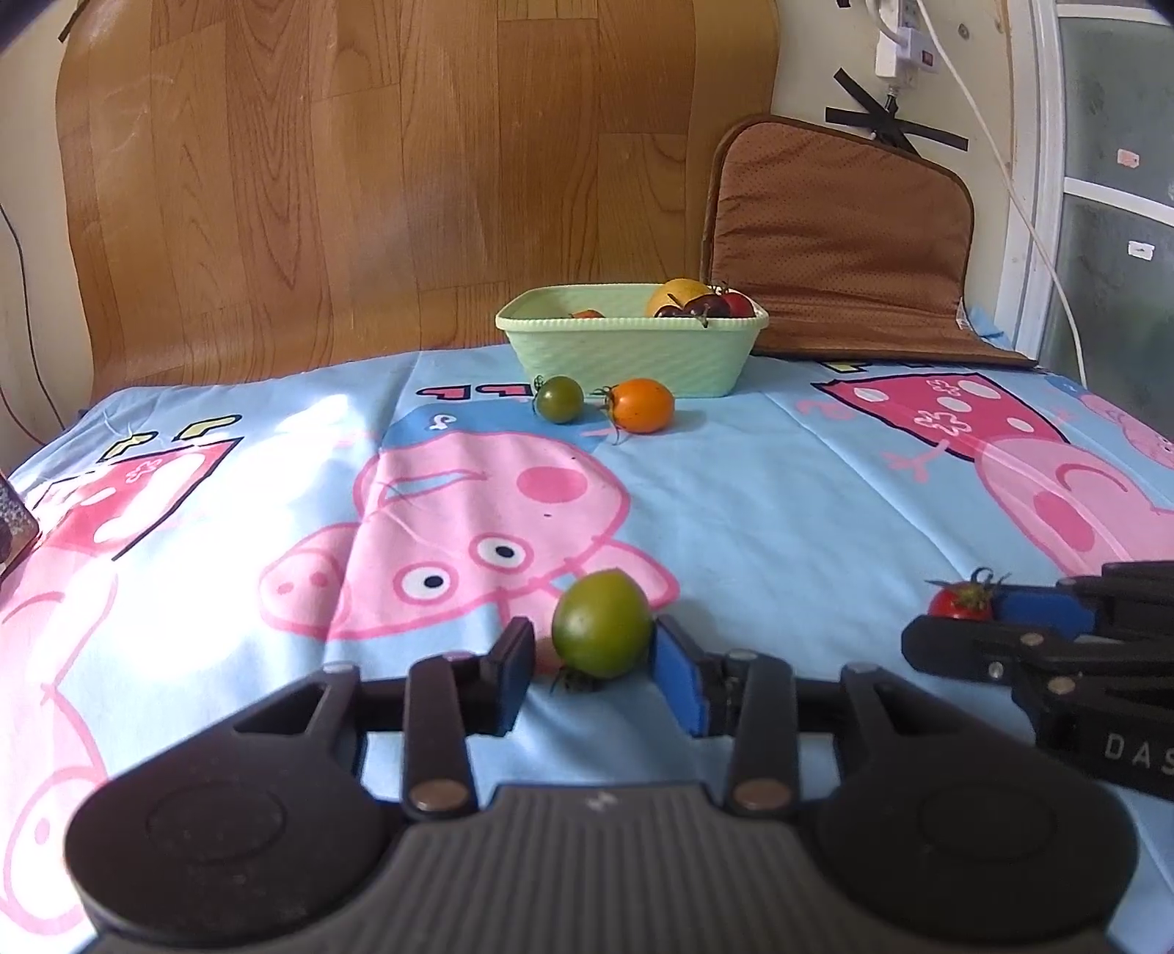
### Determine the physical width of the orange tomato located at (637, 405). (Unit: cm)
3.6

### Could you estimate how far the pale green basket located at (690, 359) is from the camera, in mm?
317

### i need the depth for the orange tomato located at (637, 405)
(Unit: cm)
28.1

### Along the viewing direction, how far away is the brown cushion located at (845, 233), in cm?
49.6

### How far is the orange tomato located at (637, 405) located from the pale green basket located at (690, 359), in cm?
6.1

